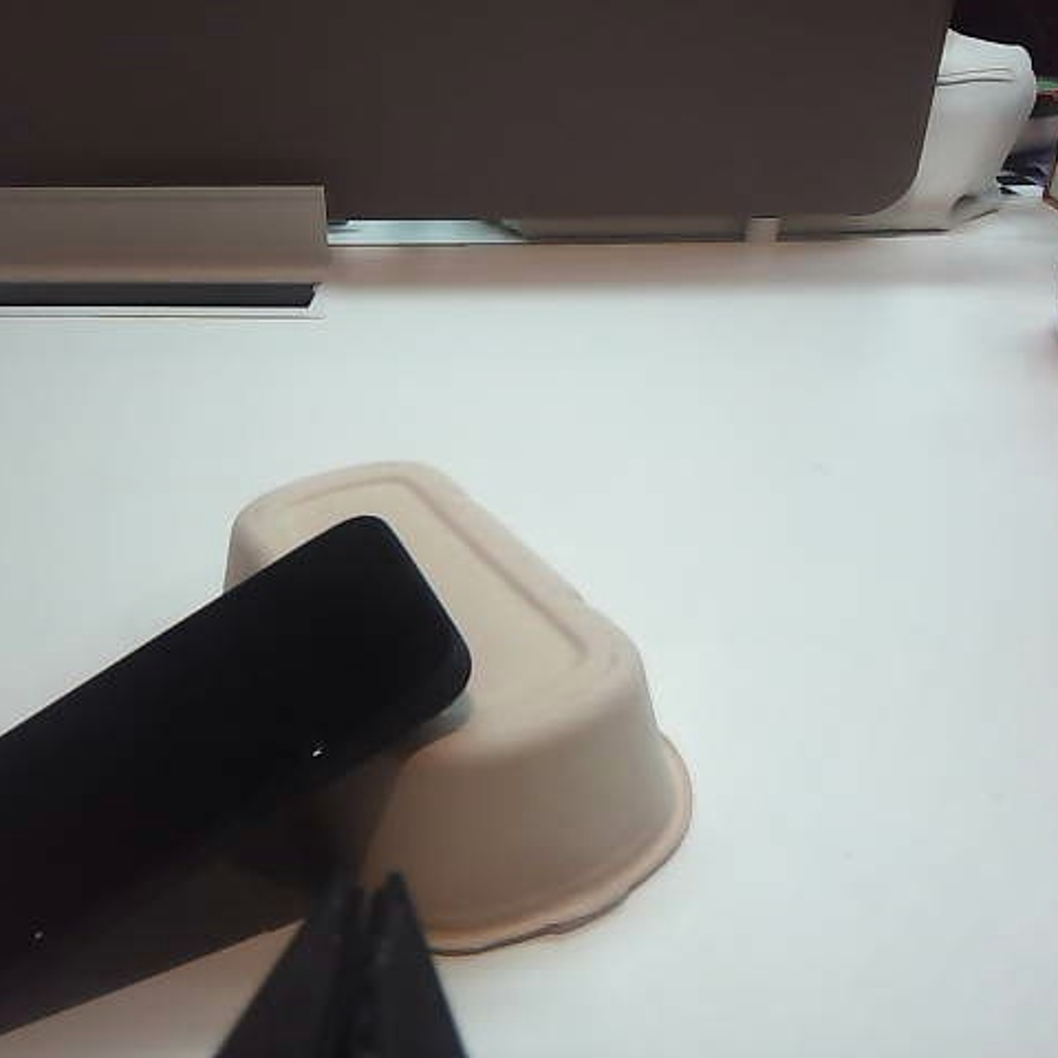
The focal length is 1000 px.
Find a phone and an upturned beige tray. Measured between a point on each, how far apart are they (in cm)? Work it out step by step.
Phone: at (166, 772), depth ≈ 24.8 cm
Upturned beige tray: at (521, 730), depth ≈ 24.3 cm
Offset in the image plane ≈ 8.8 cm
Depth offset = 24.8 - 24.3 = 0.5 cm
Straight-line distance = √(offset in the image plane² + depth offset²) = √(8.8² + 0.5²) = 8.8 cm
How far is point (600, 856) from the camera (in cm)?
26.3
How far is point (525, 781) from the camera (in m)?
0.24
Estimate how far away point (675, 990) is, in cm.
24.3
